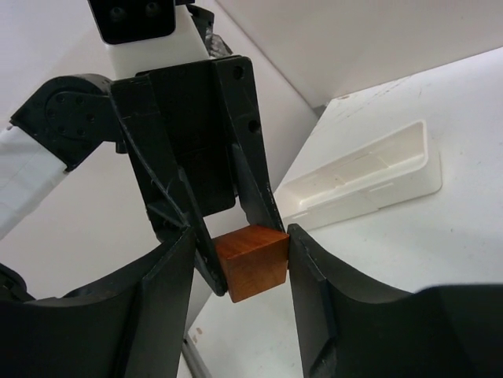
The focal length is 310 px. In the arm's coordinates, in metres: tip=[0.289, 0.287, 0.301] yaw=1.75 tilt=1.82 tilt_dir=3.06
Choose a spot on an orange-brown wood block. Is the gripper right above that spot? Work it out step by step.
Orange-brown wood block: at (252, 252)
Spot straight below the gripper: (246, 234)
Error right in the picture ≈ 0.007 m
Error up in the picture ≈ -0.021 m
Picture right, in the arm's axes = (cos(yaw), sin(yaw)) = (cos(1.75), sin(1.75)) = (-0.178, 0.984)
Picture up, in the arm's axes = (-sin(yaw), cos(yaw)) = (-0.984, -0.178)
Move = error right * picture right + error up * picture up = 0.007 * (-0.178, 0.984) + (-0.021) * (-0.984, -0.178) = (0.019, 0.011) m
Target = tip + move = (0.289, 0.287) + (0.019, 0.011) = (0.308, 0.298) m
Distance to move = sqrt(0.019^2 + 0.011^2) = 0.022 m
Lined up (within 0.02 m)? 0.022 >= 0.02, so no
